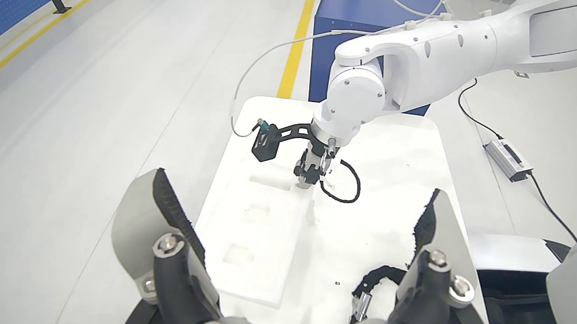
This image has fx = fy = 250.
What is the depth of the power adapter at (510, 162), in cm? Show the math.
Physical span ≈ 28.5 cm
Edge pixels: (493, 140), (524, 178)
Span in the image = √((524 - 493)² + (178 - 140)²) = 49 px
Distance from the camera = focal length · physical span / span in the image = 250 · 28.5 / 49 = 145.4 cm
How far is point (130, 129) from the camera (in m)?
1.476
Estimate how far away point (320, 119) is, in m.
0.372
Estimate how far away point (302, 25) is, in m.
2.310
